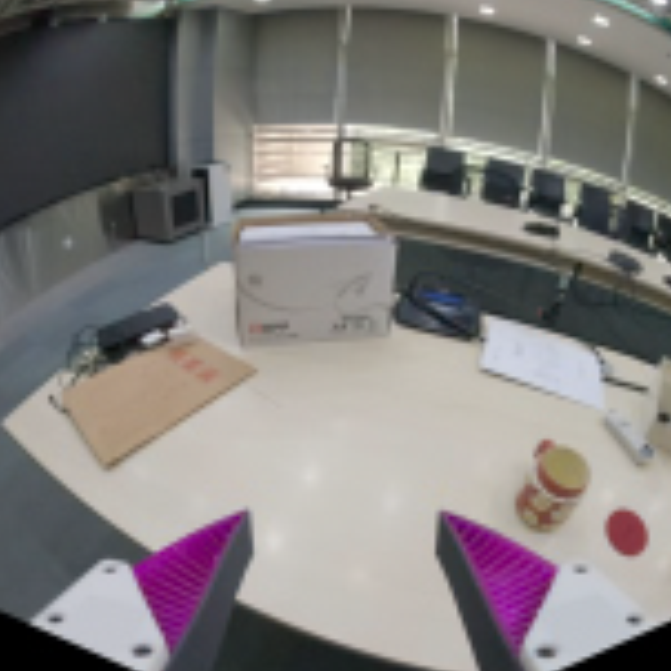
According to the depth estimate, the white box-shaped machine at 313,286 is 753 mm from the camera.
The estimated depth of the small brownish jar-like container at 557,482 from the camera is 401 mm.
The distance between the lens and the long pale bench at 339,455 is 562 mm.
